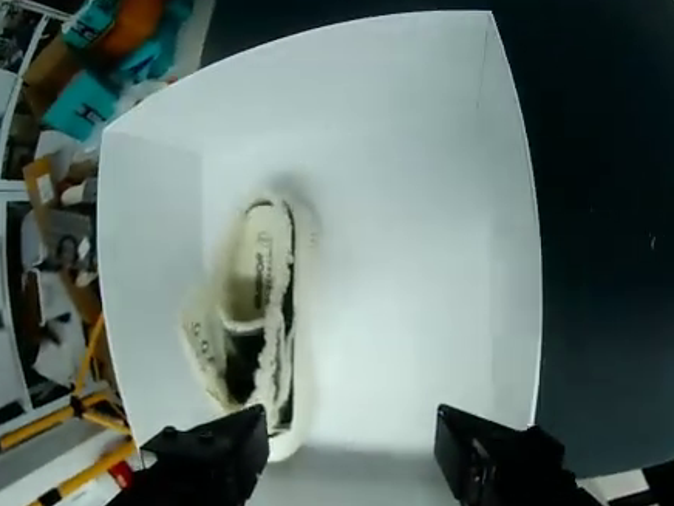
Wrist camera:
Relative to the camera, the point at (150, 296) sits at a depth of 26 centimeters.
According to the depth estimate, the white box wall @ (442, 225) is 27 centimeters from the camera.
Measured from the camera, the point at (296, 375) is 27 centimeters away.
